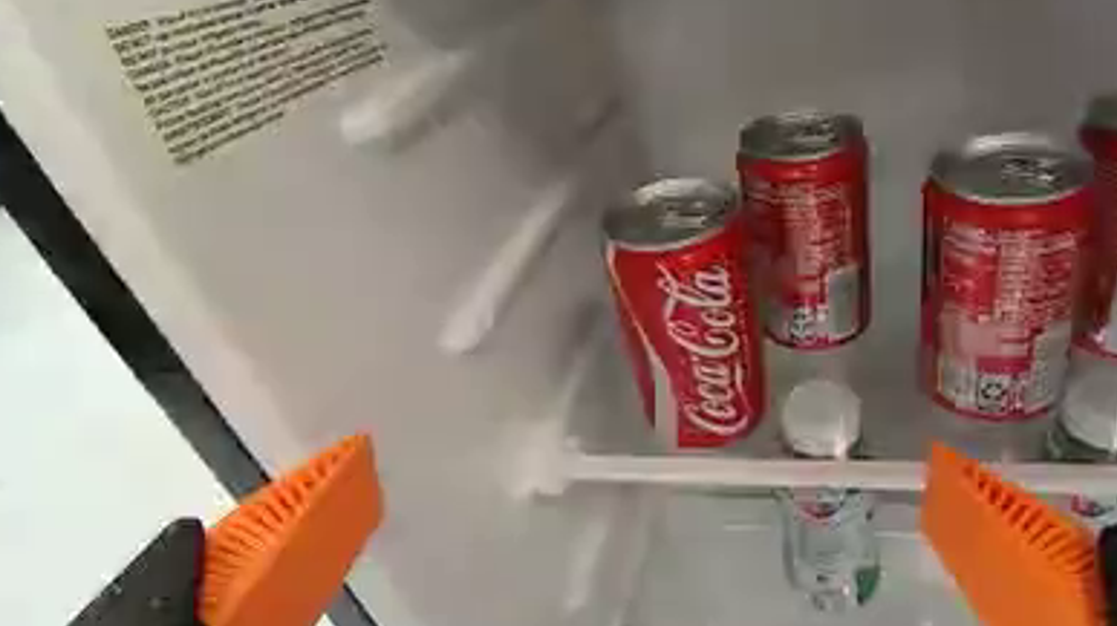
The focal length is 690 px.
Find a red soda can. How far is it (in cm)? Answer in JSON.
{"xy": [800, 160], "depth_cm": 28.5}
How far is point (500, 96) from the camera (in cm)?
30.0
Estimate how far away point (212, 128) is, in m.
0.17
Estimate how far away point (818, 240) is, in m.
0.30
